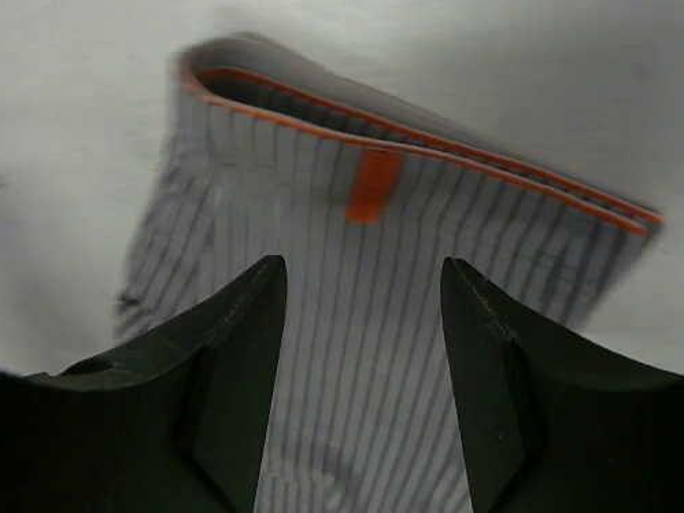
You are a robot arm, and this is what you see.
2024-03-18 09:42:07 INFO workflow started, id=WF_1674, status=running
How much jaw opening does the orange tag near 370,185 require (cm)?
roughly 1.3 centimeters

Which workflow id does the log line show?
The log line shows the workflow id WF_1674.

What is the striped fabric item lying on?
A pale, light-coloured surface

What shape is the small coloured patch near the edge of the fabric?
A rectangle

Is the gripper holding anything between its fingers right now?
No, it seems open above the fabric

